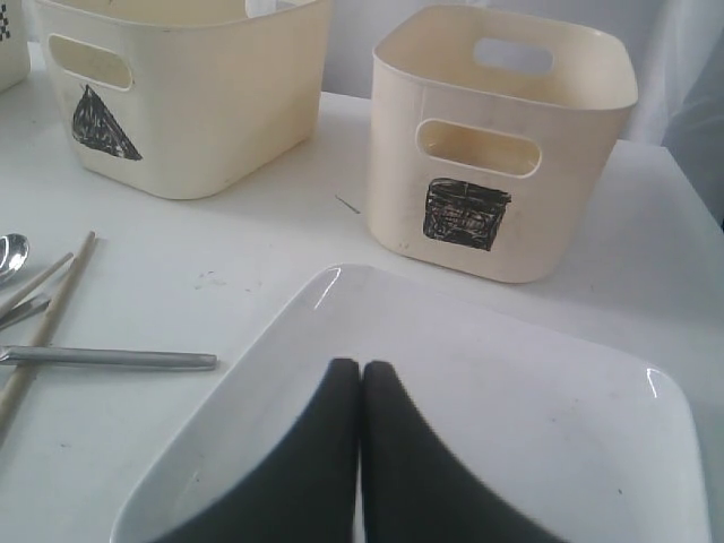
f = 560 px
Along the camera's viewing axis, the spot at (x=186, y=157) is 45 cm out.
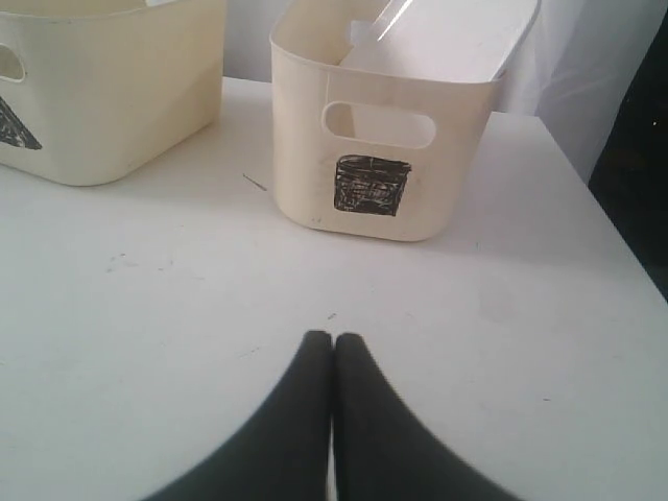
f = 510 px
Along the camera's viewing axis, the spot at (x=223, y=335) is 33 cm out.
